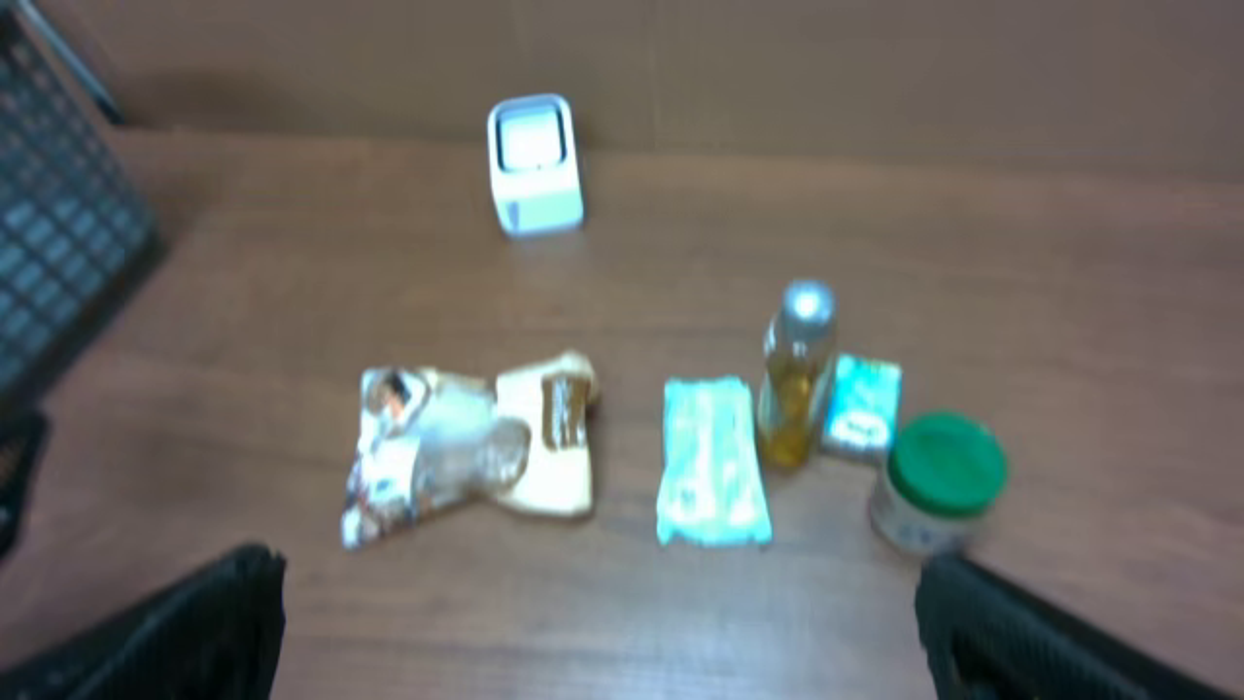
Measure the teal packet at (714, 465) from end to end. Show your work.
True size ≈ 12.6 cm
Endpoints: (714, 380), (714, 545)
Size in the image = 545 − 380 = 165 px
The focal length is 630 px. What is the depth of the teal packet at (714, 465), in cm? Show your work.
Distance from the camera = focal length × true size / size in the image = 630 × 12.6 / 165 = 48.1 cm
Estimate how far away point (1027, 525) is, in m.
0.432
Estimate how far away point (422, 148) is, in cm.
80.2
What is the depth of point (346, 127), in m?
0.859
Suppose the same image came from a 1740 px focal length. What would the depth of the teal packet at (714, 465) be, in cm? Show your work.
Distance from the camera = focal length × true size / size in the image = 1740 × 12.6 / 165 = 132.9 cm
